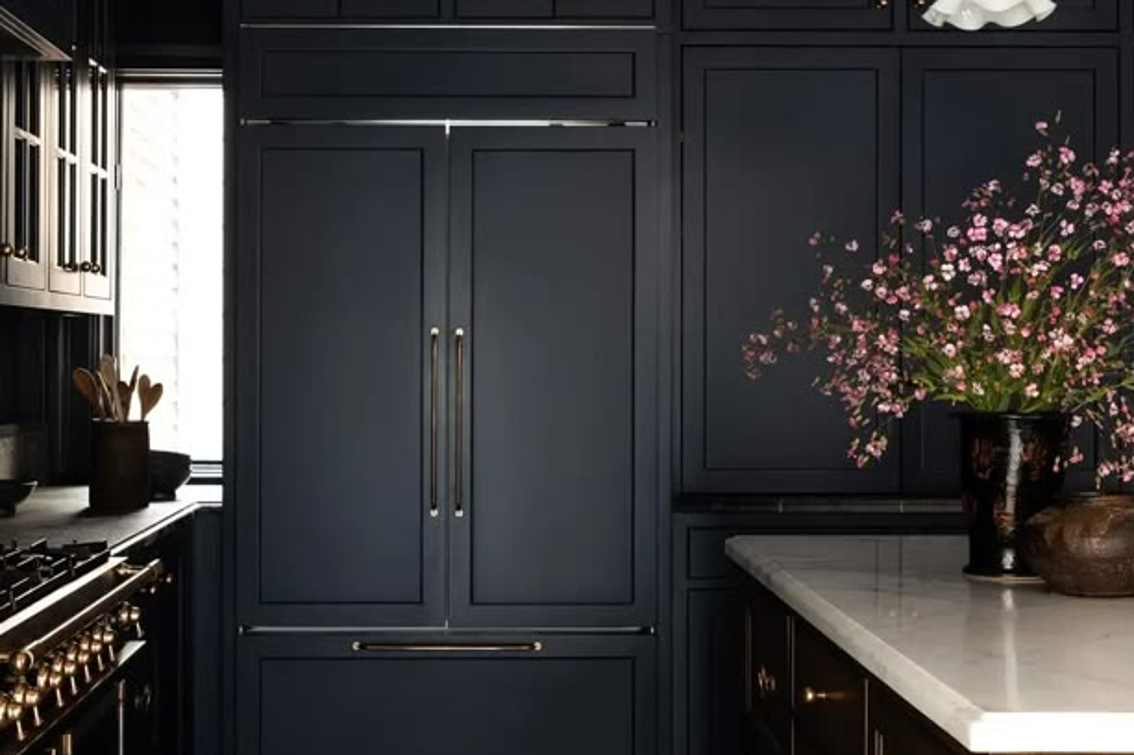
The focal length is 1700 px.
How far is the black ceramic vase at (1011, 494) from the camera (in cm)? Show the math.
Edge pixels: (1013, 413), (1013, 581)
Real size ≈ 27.7 cm
Size in the image = 581 - 413 = 168 px
Depth = focal length · real size / size in the image = 1700 · 27.7 / 168 = 280.3 cm
